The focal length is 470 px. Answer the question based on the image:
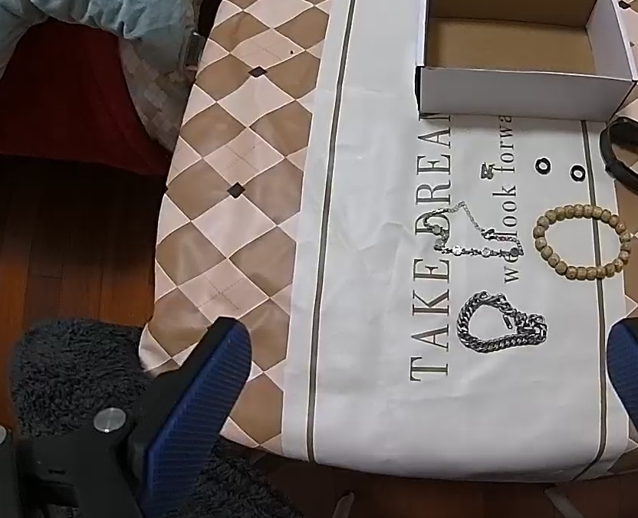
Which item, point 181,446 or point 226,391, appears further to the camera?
point 226,391

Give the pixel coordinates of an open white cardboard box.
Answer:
(527, 67)

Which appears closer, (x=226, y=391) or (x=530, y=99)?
(x=226, y=391)

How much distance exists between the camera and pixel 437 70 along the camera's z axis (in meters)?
0.328

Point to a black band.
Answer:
(634, 155)

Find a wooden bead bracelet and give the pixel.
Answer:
[582, 243]

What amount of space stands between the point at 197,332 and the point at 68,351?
117 mm

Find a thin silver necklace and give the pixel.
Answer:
(471, 239)

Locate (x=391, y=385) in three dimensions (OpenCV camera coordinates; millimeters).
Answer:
(52, 97, 349)

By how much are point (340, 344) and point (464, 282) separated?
10.8 centimetres

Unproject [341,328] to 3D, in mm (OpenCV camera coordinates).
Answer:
(16, 54, 366)

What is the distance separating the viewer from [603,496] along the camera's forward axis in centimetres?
65.2

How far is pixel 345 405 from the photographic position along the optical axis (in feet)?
1.153

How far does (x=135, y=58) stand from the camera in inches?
19.94

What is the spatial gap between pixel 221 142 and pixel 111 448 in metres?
0.380

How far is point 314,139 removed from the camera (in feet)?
1.339

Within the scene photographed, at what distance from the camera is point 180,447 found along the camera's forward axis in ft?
0.287

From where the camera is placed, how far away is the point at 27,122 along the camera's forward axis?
66.0 cm

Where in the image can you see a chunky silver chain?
(500, 323)

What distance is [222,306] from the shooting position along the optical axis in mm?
389

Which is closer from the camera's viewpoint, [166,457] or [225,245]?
[166,457]

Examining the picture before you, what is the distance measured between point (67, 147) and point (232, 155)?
0.477m

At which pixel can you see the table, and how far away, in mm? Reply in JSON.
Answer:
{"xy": [270, 204], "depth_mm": 401}
